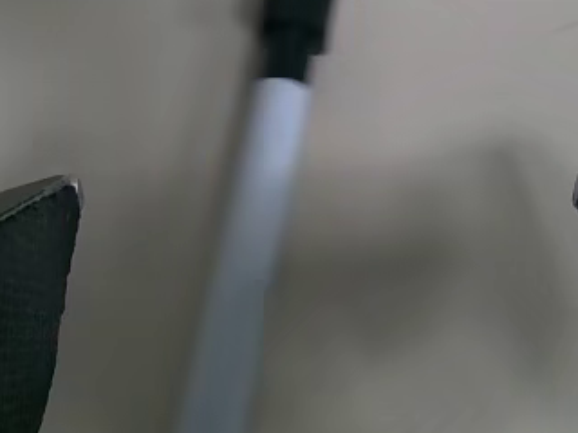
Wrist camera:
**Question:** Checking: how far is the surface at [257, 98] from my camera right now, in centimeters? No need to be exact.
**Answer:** About 12 cm.

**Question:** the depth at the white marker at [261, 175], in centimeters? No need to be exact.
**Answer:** Looks like 11 cm.

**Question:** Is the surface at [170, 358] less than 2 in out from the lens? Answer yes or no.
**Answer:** no

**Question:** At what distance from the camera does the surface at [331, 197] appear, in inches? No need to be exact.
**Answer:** 5 in, roughly.

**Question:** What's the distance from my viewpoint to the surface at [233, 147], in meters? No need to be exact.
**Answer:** Its depth is about 0.12 m.

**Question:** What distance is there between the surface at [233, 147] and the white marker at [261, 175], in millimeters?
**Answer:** Straight line: 9 mm.

